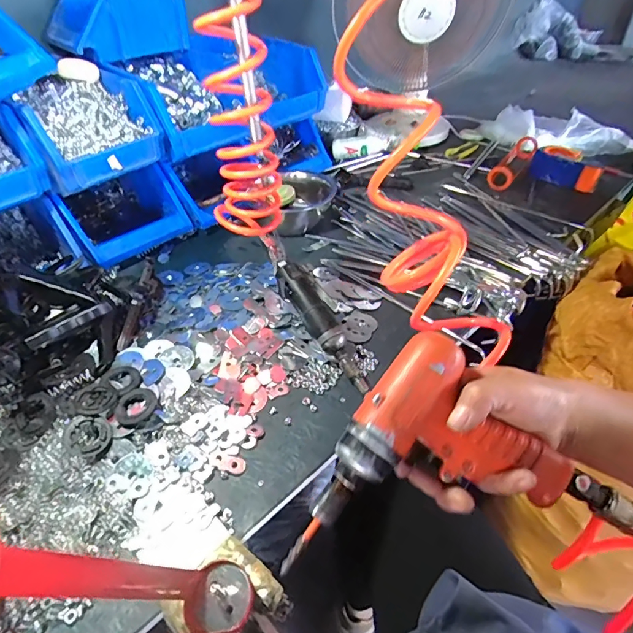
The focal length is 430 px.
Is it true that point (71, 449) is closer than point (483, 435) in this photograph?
No

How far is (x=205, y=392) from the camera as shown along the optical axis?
546mm

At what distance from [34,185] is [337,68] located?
21.53 inches

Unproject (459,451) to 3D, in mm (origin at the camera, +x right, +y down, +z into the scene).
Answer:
(93, 88, 280)

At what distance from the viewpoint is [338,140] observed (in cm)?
112.3

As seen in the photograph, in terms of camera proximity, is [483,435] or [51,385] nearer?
[483,435]

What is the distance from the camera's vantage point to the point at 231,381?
560mm

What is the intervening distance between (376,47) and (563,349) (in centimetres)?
84.2

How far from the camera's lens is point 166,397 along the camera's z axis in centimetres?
52.1

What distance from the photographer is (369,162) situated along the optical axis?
111.4cm

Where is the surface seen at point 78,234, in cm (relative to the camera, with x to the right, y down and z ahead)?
(-40.9, -14.0, 73.8)

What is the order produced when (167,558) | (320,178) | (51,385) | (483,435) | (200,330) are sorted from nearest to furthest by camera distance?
(483,435) → (167,558) → (51,385) → (200,330) → (320,178)

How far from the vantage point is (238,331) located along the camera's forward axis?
618 millimetres

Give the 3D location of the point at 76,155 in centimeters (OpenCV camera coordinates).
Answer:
(-38.4, -25.8, 68.9)

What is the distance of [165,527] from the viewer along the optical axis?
428 millimetres

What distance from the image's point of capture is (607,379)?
620 mm

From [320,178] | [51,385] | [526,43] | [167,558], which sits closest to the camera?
[167,558]

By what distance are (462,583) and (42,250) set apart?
0.878 meters

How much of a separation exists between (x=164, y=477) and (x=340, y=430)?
202mm

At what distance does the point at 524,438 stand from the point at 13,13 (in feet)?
3.834

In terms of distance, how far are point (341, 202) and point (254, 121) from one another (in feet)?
1.547

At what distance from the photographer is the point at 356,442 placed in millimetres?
273

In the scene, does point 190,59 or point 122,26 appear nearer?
point 122,26
